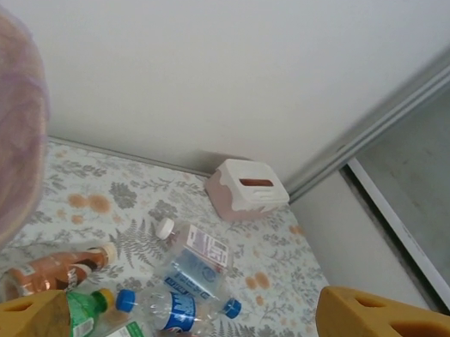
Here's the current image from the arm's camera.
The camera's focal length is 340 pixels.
Would you need to add to the green bottle near [85, 307]'s x-coordinate to reach the centre's x? Format: JSON
Answer: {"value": "yes"}
Seen from the camera, would moving leftward make the gripper's sideways miss of the green bottle near [85, 307] worse? Format: JSON
Answer: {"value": "no"}
